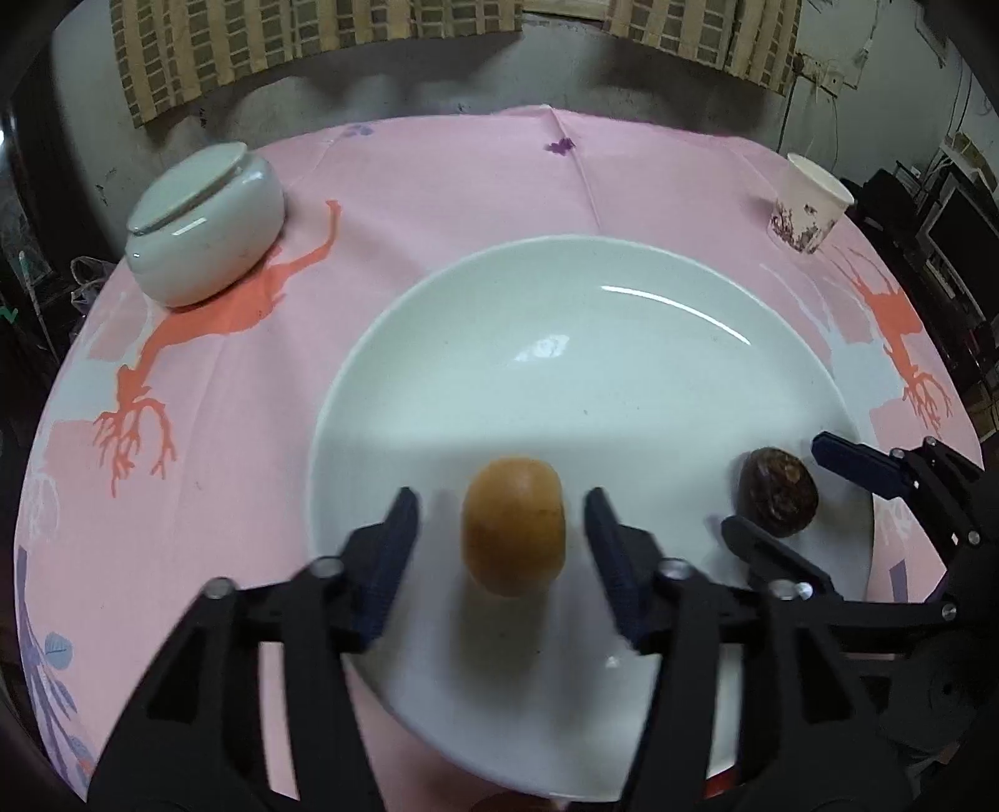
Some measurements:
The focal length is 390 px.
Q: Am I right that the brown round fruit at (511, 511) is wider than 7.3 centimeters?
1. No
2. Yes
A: 1
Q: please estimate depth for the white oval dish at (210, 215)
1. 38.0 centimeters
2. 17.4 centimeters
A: 2
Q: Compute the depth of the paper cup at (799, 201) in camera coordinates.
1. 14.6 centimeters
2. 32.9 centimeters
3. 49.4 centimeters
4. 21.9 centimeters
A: 4
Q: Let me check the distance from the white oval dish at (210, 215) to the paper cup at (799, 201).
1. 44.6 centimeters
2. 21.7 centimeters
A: 1
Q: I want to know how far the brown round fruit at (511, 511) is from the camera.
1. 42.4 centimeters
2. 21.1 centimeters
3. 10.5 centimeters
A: 3
